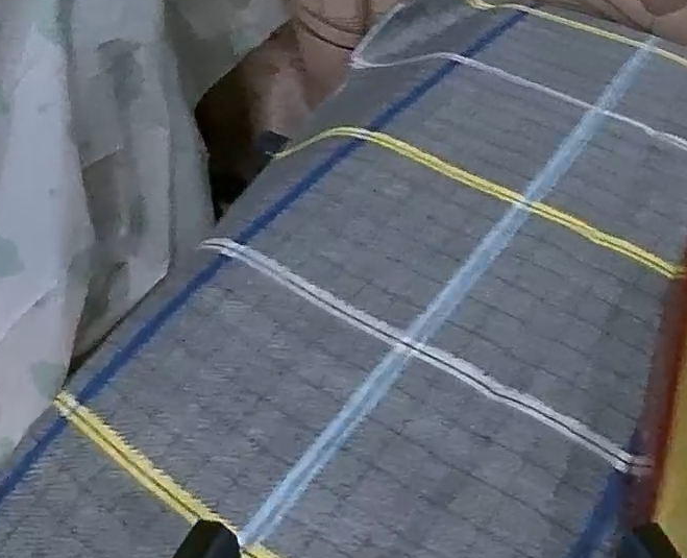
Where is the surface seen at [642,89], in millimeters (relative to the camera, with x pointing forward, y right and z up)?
(392, 200, 136)

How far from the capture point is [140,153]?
723mm

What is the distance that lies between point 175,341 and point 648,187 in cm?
26.2

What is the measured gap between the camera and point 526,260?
0.980 feet

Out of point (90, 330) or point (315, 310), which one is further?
point (90, 330)

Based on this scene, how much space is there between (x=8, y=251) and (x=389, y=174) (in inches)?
17.97

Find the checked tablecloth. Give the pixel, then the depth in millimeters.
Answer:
(395, 343), 273 millimeters

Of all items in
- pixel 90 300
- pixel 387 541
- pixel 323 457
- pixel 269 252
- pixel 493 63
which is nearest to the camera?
pixel 387 541

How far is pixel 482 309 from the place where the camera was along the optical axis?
280mm

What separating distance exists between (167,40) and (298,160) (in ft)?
1.39

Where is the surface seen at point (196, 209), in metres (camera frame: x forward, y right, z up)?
(0.816, -0.192, 0.092)

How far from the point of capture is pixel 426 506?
0.729ft

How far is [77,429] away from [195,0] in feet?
1.93

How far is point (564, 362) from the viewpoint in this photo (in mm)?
259

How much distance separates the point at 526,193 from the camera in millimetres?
331

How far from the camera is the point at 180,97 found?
2.440 feet

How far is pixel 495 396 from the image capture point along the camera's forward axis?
0.25 m

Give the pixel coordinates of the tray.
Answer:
[671, 364]

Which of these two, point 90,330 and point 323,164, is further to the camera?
point 90,330
